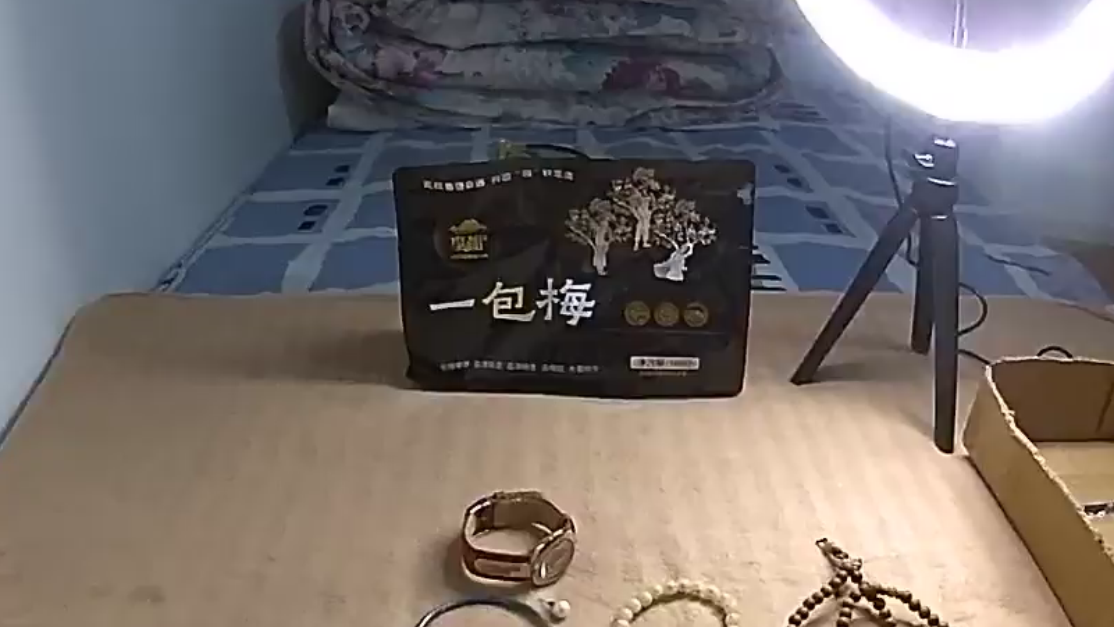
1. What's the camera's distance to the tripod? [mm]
512
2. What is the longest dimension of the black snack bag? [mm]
234
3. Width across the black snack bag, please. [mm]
159
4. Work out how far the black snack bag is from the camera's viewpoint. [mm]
569
